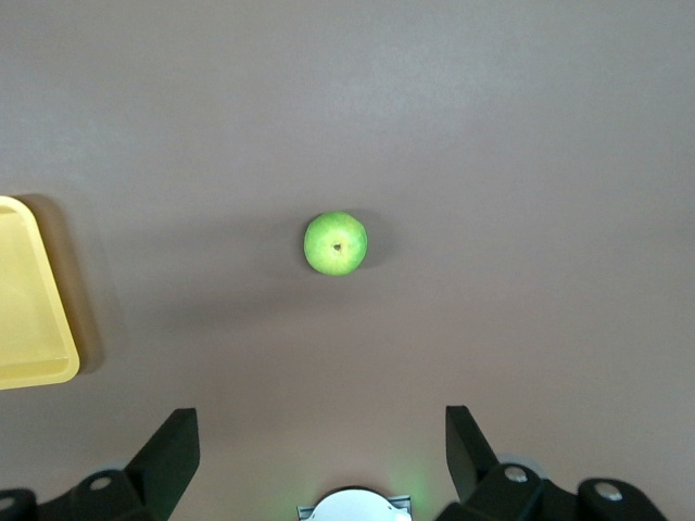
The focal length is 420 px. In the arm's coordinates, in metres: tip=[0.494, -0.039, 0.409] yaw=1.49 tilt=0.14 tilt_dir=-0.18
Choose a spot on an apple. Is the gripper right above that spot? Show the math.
Apple: pixel (336, 242)
Going straight down, the gripper lands at: (342, 238)
Error right in the picture ≈ -0.007 m
Error up in the picture ≈ -0.005 m
Picture right, in the arm's axes = (cos(yaw), sin(yaw)) = (cos(1.49), sin(1.49)) = (0.081, 0.997)
Picture up, in the arm's axes = (-sin(yaw), cos(yaw)) = (-0.997, 0.081)
Move = error right × picture right + error up × picture up = -0.007 × (0.081, 0.997) + (-0.005) × (-0.997, 0.081) = (0.004, -0.007) m
Target = tip + move = (0.494, -0.039) + (0.004, -0.007) = (0.498, -0.046) m
Distance to move = √(0.004² + (-0.007)²) = 0.008 m
Lined up (within 0.02 m)? 0.008 < 0.02, so yes
